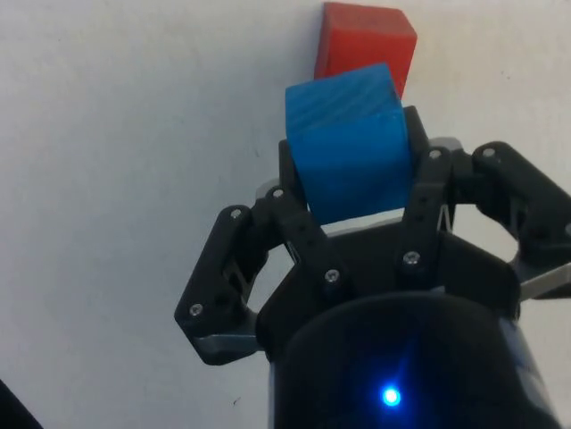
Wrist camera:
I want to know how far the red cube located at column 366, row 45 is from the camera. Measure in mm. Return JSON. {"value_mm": 307}
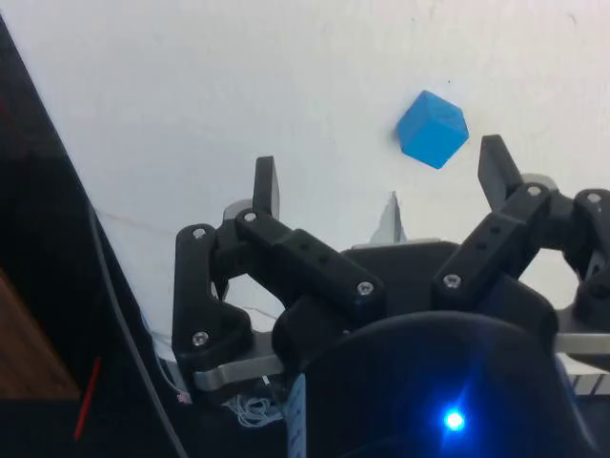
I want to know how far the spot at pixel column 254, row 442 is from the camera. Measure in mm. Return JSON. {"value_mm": 1098}
